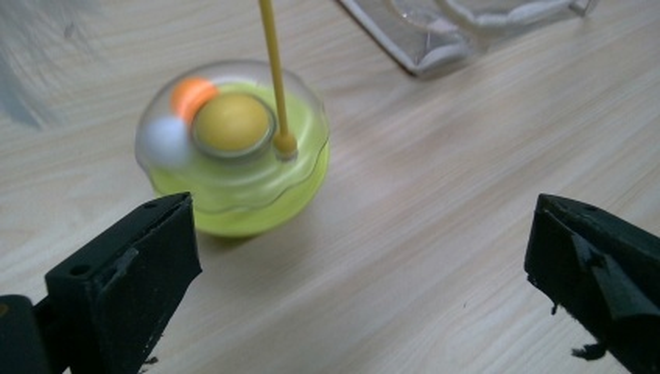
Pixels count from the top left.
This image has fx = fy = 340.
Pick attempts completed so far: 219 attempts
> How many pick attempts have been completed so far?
219 attempts
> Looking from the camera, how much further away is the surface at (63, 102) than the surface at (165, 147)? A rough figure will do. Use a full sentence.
Relative to the camera, the surface at (63, 102) is deeper than the surface at (165, 147) by 66mm.
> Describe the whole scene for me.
A round green and yellow toy with a clear cover and a thin yellow rod sits on a pale wood-grain surface, with an orange ball and a whitish ball visible in it. Two dark gripper jaws come in from the lower left and right, and part of a clear and whitish object shows at the top edge. Something grey and wispy is blurred in the upper left corner.
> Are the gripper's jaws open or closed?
The jaws are open, with a wide gap between them.
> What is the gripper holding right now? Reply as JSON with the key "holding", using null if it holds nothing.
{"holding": null}
